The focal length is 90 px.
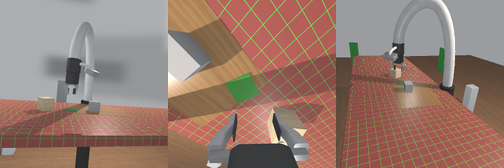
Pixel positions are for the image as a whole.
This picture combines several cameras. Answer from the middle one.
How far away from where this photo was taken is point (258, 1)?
0.433 ft

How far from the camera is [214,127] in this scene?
239 millimetres

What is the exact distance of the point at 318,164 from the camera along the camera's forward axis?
1.125 ft

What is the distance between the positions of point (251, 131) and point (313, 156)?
0.26 meters

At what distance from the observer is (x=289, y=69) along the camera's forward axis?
7.03 inches

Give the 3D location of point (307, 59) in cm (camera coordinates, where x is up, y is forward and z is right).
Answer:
(4.7, 17.1, 10.6)

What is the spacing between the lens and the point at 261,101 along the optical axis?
208mm

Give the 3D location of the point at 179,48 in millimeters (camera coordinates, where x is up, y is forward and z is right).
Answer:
(44, 110, -89)

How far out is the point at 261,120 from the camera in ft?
0.77

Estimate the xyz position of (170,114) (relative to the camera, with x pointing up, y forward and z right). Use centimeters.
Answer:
(-7.4, 21.4, -19.6)

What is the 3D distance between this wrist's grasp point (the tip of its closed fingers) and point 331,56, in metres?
0.18

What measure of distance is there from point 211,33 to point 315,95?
247mm

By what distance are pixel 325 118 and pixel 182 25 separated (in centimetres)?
36.7

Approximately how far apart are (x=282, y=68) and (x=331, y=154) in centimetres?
38.0

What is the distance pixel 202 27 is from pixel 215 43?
0.03 meters

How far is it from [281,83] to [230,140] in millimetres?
223

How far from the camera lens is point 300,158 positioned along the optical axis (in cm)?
8.1

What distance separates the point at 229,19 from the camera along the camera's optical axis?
5.49 inches

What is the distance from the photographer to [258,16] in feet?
0.46

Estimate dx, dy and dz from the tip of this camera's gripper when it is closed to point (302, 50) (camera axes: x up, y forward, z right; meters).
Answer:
(0.107, 0.040, 0.087)
